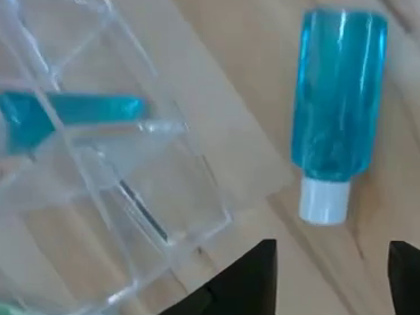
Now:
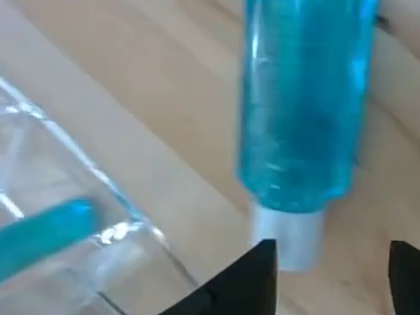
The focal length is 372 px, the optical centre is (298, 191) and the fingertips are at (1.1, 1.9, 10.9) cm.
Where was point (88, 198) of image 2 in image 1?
[141, 95]
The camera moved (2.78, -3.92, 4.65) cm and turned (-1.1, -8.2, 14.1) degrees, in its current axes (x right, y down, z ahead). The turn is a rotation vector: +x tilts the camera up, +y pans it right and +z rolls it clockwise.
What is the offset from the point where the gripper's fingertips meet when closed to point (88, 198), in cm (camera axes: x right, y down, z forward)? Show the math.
Match in image 1: (141, 95)
Lens distortion: small
Corrected for the turn = (141, 95) rotated by (1.1, 8.2, -14.1) degrees = (181, 126)
Disparity in x = 181 − 88 = 93 px
Pixels from centre = 181 − 298 = -117 px
Depth = (focal length × move right − pixels from centre × move ahead) / disparity = (372 × 2.78 − (-117) × 4.65) / 93 = (1034.16 − (-544.05)) / 93 = 1578.21 / 93 = 17.0 cm
Right of the camera = (x − centre x) × depth / focal length = (88 − 298) × 17.0 / 372 = -9.6 cm
Down from the camera = (y − centre y) × depth / focal length = (198 − 191) × 17.0 / 372 = 0.3 cm
From the fingertips = (right, down, depth) − fingertips = (-9.6, 0.3, 17.0) − (1.1, 1.9, 10.9) = (-10.7, -1.6, 6.1) cm
Would closing now pinch that exact spot? no
